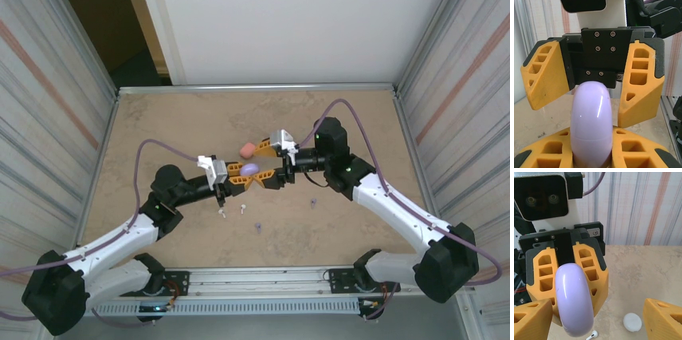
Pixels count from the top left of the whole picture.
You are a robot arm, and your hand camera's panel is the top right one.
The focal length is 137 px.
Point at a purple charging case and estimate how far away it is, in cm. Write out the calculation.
Location: (591, 122)
Opposite edges: (570, 124), (612, 124)
Span in pixels = 612 - 570 = 42 px
Real span ~ 1.9 cm
Distance = focal length * real span / span in pixels = 137 * 1.9 / 42 = 6.2 cm
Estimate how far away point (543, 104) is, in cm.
11.3
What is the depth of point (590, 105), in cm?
6.1
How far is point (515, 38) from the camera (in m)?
0.788
